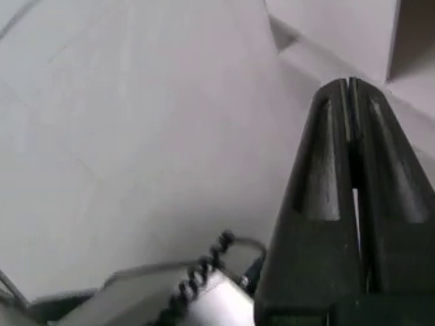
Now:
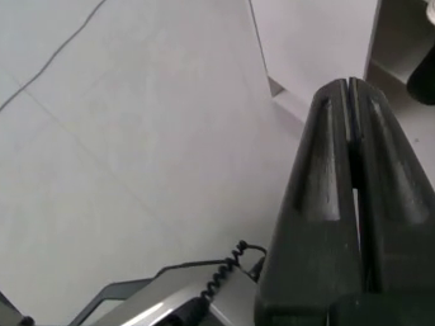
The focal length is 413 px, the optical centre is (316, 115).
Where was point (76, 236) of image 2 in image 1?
[27, 236]
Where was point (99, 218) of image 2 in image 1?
[57, 213]
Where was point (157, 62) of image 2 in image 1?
[135, 20]
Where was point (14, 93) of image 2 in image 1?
out of view
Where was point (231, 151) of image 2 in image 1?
[224, 121]
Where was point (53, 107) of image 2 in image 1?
[10, 79]
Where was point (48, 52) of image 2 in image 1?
[9, 17]
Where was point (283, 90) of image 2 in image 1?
[292, 40]
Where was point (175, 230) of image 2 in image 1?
[152, 224]
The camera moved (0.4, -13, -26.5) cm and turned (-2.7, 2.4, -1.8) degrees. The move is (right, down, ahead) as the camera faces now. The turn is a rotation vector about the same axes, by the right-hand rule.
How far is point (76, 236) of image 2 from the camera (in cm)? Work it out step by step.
Same point in image 1: (27, 236)
Lens distortion: small
With the camera's turn undone = (27, 236) rotated by (2.7, -2.4, 1.8) degrees = (1, 209)
Parallax in x = 1 - 76 = -75 px
Pixels from centre = 1 - 316 = -315 px
Depth = (focal length · move right - pixels from centre · move ahead) / parallax = (413 · 0.4 - (-315) · (-26.5)) / (-75) = (165.2 - 8347.5) / (-75) = -8182.3 / (-75) = 109.1 cm
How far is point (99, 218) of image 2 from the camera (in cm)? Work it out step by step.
Same point in image 1: (57, 213)
Lens distortion: small
With the camera's turn undone = (57, 213) rotated by (2.7, -2.4, 1.8) degrees = (32, 187)
Parallax in x = 32 - 99 = -67 px
Pixels from centre = 32 - 316 = -284 px
Depth = (focal length · move right - pixels from centre · move ahead) / parallax = (413 · 0.4 - (-284) · (-26.5)) / (-67) = (165.2 - 7526) / (-67) = -7360.8 / (-67) = 109.9 cm
